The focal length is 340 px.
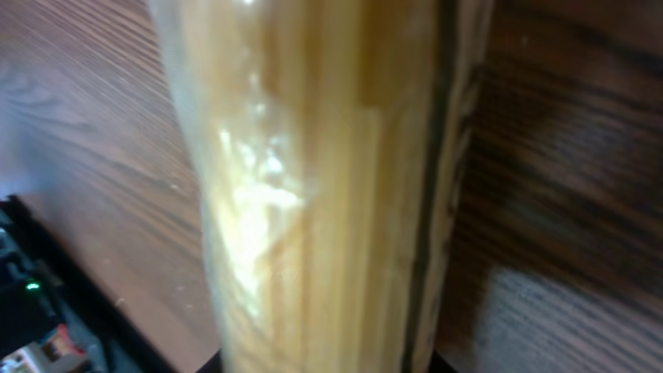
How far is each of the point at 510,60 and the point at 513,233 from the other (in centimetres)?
4.4

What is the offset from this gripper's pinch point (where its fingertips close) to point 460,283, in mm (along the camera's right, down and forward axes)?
(40, -5, 7)

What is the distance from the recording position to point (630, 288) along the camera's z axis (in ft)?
0.254

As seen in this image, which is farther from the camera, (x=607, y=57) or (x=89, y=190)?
(x=89, y=190)

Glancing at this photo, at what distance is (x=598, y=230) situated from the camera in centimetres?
7.7

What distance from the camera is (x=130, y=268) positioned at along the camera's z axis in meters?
0.265

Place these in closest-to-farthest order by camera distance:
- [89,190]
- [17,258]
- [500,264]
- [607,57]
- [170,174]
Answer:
[607,57] → [500,264] → [170,174] → [89,190] → [17,258]

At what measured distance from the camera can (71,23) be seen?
0.591ft

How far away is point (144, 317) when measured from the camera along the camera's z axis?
28.8cm

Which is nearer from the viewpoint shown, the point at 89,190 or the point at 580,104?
the point at 580,104

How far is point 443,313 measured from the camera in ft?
0.360

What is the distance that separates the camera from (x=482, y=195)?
3.51 inches

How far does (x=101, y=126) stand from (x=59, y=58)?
0.159 ft

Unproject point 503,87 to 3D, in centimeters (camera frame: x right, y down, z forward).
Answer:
(4.1, -2.3, 7.8)

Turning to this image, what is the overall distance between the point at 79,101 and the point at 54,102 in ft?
0.139

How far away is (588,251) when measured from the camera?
0.261 feet

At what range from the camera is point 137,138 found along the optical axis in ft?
0.600

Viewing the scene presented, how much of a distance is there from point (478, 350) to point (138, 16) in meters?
0.186

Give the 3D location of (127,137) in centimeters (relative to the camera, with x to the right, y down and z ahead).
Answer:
(-11.4, -2.7, 18.9)

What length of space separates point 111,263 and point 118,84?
0.597 ft

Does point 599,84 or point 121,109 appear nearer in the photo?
point 599,84

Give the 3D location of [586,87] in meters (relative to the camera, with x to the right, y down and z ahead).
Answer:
(0.054, -0.020, 0.069)

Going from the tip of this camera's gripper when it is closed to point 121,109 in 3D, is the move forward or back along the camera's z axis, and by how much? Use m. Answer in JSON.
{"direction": "forward", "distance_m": 0.087}

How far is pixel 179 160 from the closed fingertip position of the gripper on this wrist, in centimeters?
11.4

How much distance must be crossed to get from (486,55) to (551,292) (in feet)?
0.208

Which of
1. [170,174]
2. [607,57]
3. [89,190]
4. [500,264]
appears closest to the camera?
[607,57]

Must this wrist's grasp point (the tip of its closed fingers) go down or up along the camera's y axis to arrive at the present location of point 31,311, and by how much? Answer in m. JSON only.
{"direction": "down", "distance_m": 0.089}
